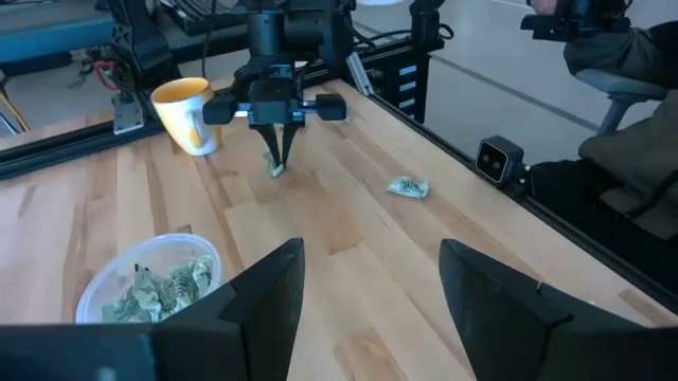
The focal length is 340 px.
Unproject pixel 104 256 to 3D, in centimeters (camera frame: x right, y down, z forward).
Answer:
(-28.3, 7.5, 40.5)

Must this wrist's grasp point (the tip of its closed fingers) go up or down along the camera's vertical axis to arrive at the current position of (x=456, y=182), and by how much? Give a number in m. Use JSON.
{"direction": "up", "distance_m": 0.034}

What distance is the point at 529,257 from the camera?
352 millimetres

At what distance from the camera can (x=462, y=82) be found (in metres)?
2.520

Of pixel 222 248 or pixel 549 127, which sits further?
pixel 549 127

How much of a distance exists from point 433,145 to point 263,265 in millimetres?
470

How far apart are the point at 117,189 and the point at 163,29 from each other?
605 mm

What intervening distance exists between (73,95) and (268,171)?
318.4 centimetres

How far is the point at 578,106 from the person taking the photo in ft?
6.598

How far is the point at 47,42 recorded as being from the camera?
74.4 cm

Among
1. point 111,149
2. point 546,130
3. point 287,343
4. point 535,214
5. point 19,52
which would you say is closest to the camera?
point 287,343

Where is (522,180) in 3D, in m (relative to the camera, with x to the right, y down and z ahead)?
(0.217, -0.016, 0.410)

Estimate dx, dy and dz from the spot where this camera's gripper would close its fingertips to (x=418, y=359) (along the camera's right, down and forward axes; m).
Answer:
(0.054, 0.120, 0.177)

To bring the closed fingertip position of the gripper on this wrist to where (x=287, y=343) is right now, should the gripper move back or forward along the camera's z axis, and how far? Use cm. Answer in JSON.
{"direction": "back", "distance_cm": 2.4}

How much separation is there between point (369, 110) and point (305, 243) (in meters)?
0.318

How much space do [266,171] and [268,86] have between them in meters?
0.139

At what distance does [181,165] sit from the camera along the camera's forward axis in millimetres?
536

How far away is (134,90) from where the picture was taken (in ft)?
1.891

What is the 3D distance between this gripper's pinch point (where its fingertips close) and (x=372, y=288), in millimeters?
245

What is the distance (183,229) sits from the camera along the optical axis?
16.91 inches

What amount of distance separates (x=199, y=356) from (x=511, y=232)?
0.394 metres

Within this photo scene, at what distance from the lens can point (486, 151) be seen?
1.397ft

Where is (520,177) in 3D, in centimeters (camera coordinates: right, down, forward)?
(21.5, -2.0, 41.1)

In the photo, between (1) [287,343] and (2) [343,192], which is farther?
(2) [343,192]

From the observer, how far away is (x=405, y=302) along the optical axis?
1.072 feet

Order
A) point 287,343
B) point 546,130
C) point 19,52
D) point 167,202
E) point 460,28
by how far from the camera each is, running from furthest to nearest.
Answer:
point 460,28, point 546,130, point 19,52, point 167,202, point 287,343

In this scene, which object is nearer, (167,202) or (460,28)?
(167,202)
